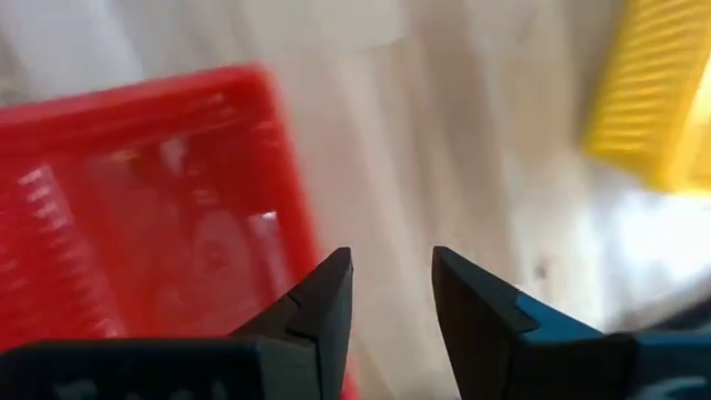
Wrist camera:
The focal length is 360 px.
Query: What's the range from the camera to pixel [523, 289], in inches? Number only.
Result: 10
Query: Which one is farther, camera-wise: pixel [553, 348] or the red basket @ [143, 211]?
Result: red basket @ [143, 211]
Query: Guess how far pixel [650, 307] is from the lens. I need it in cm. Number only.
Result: 28
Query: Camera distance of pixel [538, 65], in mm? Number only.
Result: 210
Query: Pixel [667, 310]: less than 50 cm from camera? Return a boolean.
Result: True
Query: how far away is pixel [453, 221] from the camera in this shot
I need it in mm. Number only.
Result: 221
